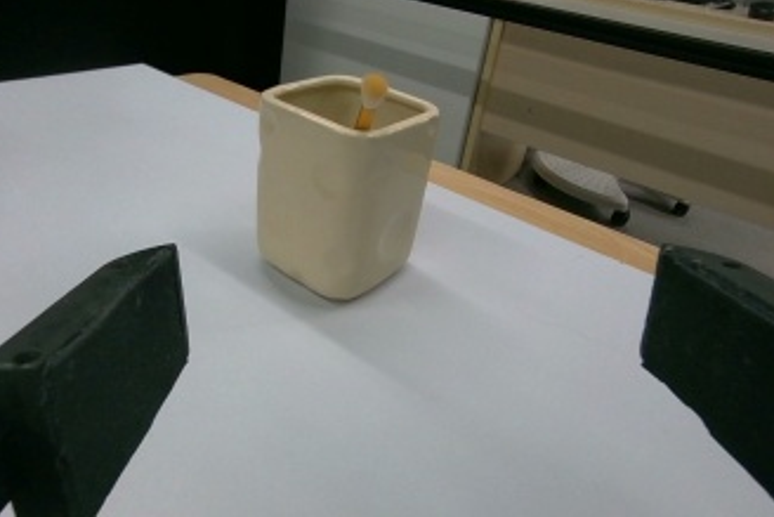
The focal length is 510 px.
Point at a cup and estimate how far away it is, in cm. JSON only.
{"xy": [343, 187], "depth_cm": 25.3}
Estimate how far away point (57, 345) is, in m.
0.061
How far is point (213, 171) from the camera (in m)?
0.425
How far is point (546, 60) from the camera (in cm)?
134.0
